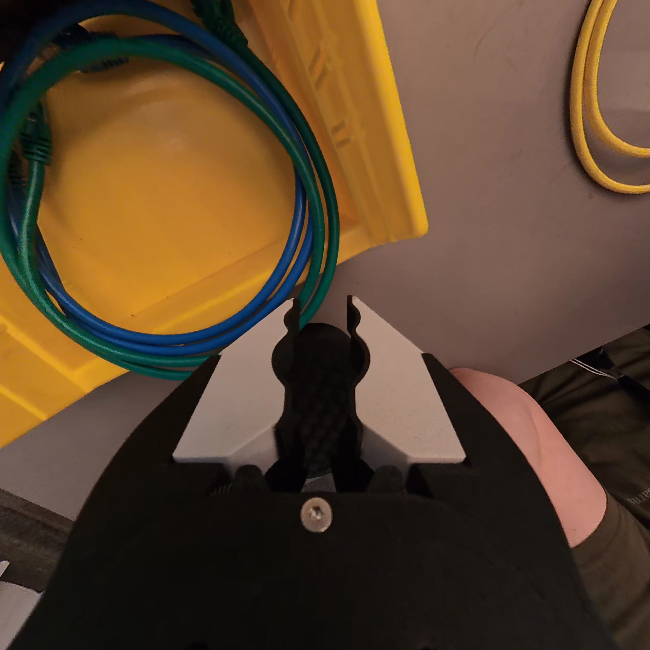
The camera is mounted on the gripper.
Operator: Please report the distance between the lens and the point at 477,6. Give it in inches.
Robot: 6.1 inches
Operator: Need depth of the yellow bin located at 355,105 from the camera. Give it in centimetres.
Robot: 9.9 centimetres
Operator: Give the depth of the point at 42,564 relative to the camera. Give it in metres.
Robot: 1.487 metres
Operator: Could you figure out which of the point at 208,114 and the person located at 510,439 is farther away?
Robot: the point at 208,114
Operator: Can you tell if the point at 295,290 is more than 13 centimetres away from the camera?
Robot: yes
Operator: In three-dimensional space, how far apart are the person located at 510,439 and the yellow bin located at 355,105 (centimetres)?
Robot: 11.7 centimetres
